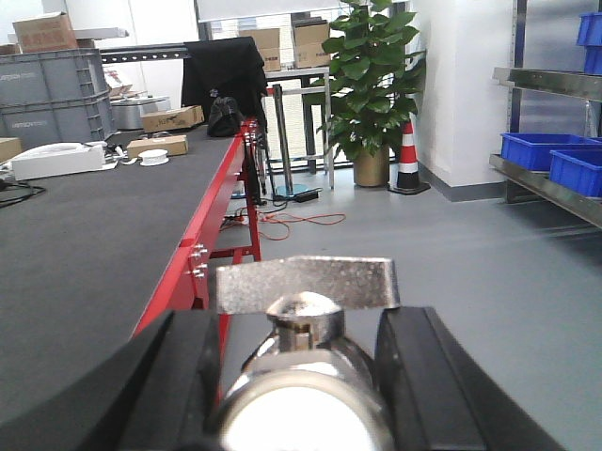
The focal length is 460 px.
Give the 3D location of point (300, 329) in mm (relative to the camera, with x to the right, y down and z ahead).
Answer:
(2, 29, 106)

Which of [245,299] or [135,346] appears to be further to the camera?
[245,299]

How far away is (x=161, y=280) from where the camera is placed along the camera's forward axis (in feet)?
2.709

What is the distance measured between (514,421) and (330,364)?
0.036 metres

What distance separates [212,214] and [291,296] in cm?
111.1

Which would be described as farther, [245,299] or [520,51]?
[520,51]

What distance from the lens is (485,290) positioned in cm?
203.1

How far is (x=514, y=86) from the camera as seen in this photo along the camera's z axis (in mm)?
2534

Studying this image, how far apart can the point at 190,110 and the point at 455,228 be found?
158.1 cm

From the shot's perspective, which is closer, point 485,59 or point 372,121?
point 485,59

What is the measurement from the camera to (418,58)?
324.0 cm

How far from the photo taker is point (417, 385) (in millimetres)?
86

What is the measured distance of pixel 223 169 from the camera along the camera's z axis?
155.7cm

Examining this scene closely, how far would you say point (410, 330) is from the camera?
0.104 metres

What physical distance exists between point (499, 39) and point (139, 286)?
2.584 m

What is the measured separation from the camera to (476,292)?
6.635 feet

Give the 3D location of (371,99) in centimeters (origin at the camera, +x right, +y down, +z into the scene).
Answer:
(54.2, -70.4, 308.8)

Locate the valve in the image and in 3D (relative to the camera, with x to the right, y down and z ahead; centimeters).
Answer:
(307, 282), at (0.5, 2.1, 12.7)
